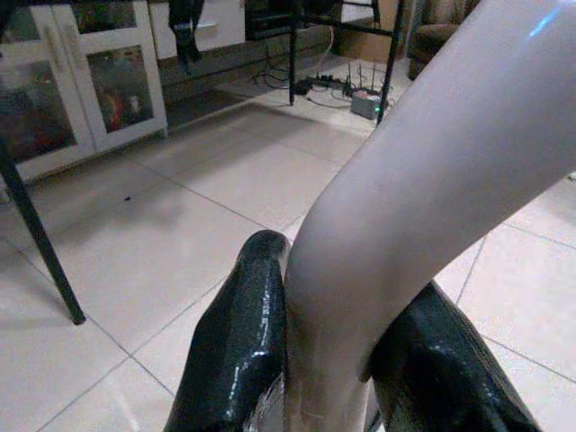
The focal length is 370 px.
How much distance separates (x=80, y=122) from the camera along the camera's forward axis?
4.013 feet

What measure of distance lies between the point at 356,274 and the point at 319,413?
4.3 centimetres

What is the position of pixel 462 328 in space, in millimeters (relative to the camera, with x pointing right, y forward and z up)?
(28, 58, -18)

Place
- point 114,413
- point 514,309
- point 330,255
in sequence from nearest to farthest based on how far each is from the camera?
point 330,255
point 114,413
point 514,309

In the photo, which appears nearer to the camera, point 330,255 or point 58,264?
point 330,255

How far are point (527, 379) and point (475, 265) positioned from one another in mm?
310

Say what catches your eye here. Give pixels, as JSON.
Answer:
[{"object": "beige dustpan handle", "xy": [424, 181]}]

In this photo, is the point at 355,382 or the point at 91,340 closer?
the point at 355,382

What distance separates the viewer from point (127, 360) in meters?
0.75

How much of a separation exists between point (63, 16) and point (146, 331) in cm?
95.4

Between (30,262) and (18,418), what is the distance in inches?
16.33

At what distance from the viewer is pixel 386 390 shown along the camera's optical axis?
0.06 metres

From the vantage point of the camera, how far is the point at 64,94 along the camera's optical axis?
1.16 metres

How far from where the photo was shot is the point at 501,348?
791 mm

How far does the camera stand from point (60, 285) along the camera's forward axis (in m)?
0.75

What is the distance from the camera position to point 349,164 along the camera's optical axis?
0.206 feet

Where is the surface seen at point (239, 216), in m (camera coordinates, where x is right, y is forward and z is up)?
(-0.144, 1.116, -0.007)

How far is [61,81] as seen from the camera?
1.13m
